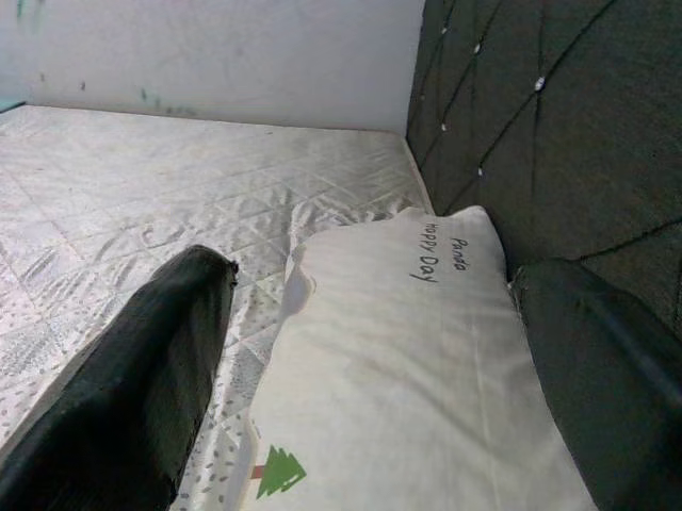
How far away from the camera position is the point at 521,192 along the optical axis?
0.561 metres

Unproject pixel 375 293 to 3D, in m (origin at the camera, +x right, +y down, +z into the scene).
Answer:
(0.034, 0.046, 0.467)

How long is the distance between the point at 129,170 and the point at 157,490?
107.4 cm

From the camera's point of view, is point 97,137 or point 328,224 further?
point 97,137

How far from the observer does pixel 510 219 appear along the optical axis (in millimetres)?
587

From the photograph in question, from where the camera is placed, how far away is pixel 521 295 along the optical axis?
4.02 inches

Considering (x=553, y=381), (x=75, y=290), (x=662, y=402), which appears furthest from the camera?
(x=75, y=290)

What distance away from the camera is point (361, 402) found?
1.186 ft

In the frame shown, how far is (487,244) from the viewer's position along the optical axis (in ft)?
1.920

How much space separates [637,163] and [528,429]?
0.785ft

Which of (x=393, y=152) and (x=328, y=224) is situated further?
(x=393, y=152)

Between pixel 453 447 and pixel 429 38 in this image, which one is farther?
pixel 429 38

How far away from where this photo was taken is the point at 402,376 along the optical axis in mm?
376

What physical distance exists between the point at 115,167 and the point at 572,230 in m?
0.969

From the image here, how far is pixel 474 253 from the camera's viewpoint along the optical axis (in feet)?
1.816

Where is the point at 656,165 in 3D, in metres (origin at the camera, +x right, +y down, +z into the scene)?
(0.249, -0.068, 0.349)

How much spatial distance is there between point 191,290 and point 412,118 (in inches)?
48.14

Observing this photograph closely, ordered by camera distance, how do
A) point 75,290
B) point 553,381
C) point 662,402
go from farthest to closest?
point 75,290 > point 553,381 > point 662,402

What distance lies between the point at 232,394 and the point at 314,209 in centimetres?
47.6

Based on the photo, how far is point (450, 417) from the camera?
343mm

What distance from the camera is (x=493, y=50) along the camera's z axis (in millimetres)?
674

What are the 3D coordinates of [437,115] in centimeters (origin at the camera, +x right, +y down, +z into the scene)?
(20.9, -30.2, 97.5)

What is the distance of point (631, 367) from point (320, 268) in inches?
19.19
